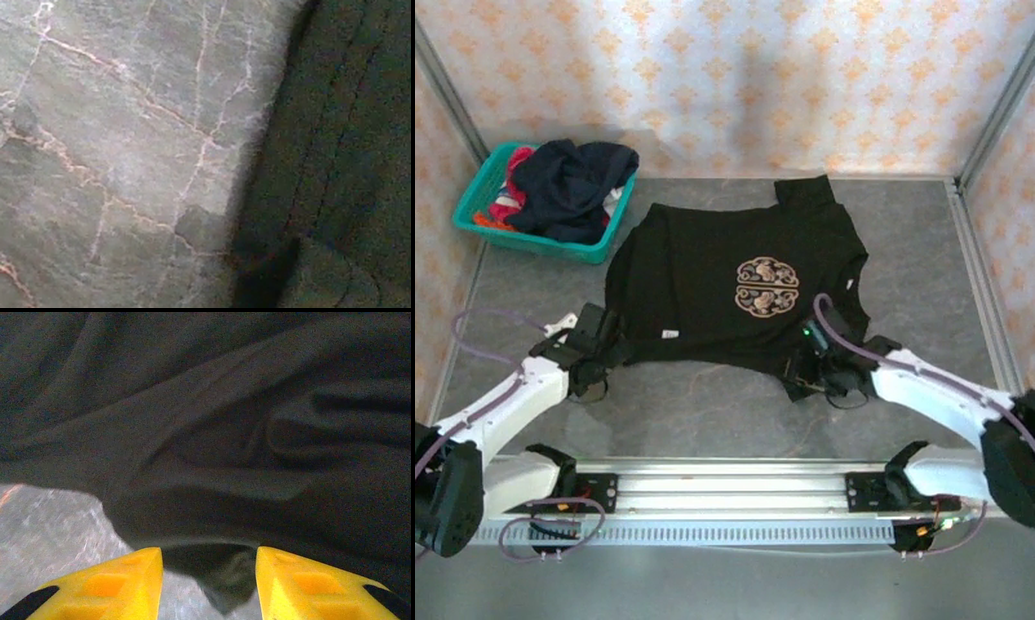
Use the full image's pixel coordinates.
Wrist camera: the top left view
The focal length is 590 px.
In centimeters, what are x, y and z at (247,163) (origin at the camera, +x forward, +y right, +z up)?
(14.2, 0.9, -0.2)

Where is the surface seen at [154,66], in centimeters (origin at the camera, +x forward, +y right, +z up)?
(13.3, -1.2, 2.0)

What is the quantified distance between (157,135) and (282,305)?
0.148 feet

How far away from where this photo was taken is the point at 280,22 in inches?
5.70

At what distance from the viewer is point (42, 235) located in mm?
123

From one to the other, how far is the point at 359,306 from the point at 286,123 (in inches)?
1.74

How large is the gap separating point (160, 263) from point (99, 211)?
19 millimetres

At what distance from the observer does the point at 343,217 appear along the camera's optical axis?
0.151 meters

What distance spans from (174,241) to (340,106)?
0.172 feet

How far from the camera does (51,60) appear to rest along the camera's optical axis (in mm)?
123

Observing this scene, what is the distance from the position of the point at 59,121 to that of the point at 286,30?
59 millimetres

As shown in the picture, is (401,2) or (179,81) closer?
(179,81)

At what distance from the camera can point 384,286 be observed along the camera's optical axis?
13.7cm

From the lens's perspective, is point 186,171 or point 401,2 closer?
point 186,171

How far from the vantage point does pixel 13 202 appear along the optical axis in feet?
0.395

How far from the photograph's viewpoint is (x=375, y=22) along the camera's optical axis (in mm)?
154

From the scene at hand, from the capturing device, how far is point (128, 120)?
13.0 centimetres

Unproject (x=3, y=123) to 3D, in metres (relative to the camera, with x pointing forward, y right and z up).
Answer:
(0.119, -0.042, 0.007)

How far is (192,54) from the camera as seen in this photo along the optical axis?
0.446ft

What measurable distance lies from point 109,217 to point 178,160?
0.020 m
